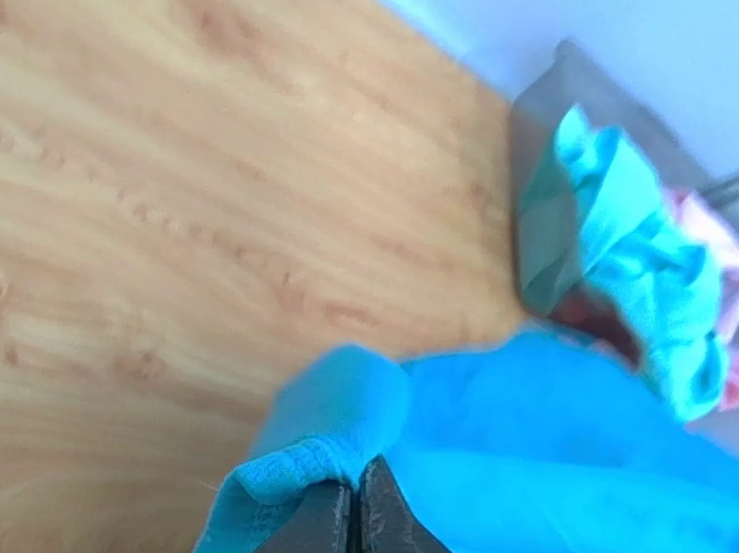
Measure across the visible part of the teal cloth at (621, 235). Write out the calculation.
True size ≈ 26.9 cm
Endpoints: (553, 144), (726, 375)
Apparent size = √((726 - 553)² + (375 - 144)²) = 289 px
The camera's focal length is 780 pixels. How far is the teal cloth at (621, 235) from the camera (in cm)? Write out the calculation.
Depth = focal length × true size / apparent size = 780 × 26.9 / 289 = 72.6 cm
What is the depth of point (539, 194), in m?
0.750
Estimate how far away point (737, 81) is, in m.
0.863
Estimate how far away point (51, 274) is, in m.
0.430
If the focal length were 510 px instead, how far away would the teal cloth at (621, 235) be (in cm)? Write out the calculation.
Depth = focal length × true size / apparent size = 510 × 26.9 / 289 = 47.5 cm
